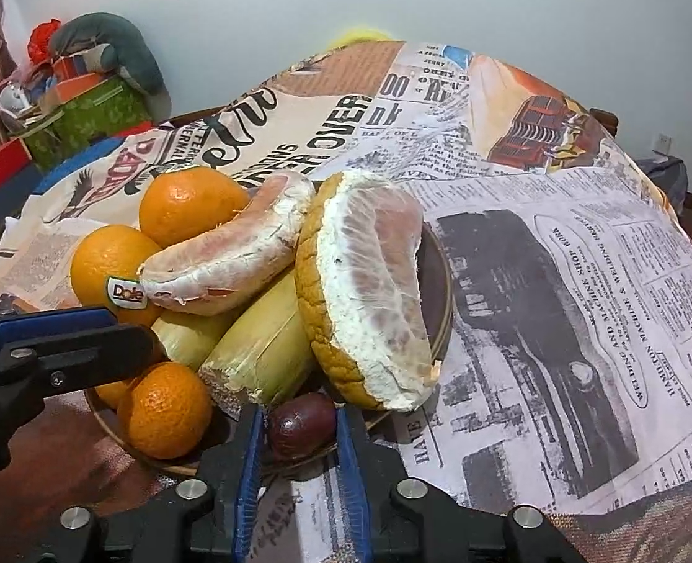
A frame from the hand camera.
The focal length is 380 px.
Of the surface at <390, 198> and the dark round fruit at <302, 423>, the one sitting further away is the surface at <390, 198>.
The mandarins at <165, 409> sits 11.6 centimeters from the camera.
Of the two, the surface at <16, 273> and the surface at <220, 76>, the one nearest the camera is the surface at <16, 273>.
